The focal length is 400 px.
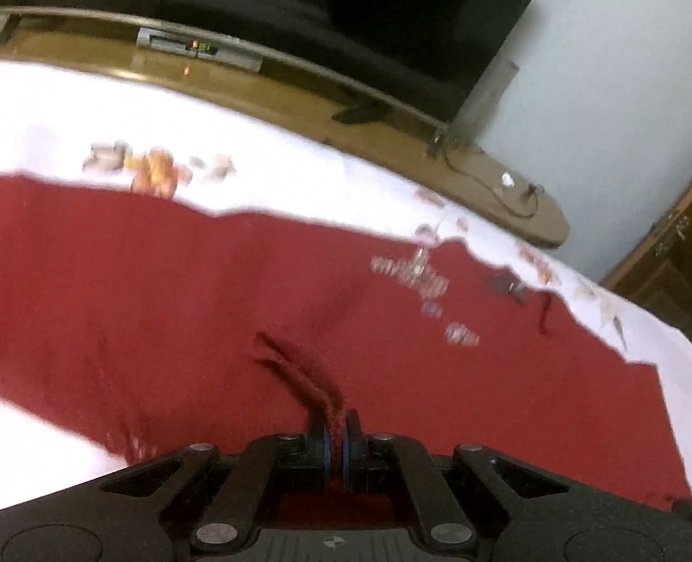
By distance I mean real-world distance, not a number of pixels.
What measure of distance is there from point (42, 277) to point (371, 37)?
2.372 feet

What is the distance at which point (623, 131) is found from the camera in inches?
39.45

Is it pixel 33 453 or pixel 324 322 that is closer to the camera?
pixel 33 453

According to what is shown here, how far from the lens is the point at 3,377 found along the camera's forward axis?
0.339 feet

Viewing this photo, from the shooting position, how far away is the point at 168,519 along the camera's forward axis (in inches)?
2.34

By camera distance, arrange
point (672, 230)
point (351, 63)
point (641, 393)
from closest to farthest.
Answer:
point (641, 393), point (351, 63), point (672, 230)

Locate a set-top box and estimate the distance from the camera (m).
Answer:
[198, 50], 0.661 m

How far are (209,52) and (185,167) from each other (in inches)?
23.46

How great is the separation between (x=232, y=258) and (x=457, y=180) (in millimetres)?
656

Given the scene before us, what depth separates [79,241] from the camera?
0.16 metres

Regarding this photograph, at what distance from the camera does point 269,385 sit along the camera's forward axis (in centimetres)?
15.7

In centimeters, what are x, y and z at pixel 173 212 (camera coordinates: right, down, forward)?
(-9.3, -3.9, 20.1)

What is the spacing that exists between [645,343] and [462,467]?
0.55 meters

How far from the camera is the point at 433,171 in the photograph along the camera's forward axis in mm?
733

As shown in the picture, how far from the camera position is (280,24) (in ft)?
2.10

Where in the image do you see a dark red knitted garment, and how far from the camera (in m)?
(173,285), 0.168 m

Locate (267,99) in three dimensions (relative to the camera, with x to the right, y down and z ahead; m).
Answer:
(-0.135, -0.325, 0.649)

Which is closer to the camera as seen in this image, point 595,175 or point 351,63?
point 351,63

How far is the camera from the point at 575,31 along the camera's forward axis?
0.82 meters
